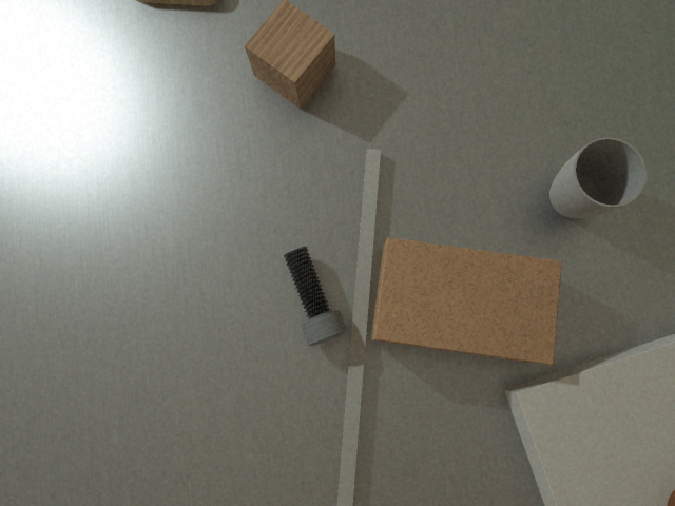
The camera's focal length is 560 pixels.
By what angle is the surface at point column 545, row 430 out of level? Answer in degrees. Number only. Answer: 0
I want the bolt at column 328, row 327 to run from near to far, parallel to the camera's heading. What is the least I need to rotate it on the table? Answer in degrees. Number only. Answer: 17
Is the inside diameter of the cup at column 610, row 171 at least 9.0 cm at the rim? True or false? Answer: False.
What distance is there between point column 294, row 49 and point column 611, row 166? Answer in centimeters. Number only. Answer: 25.2
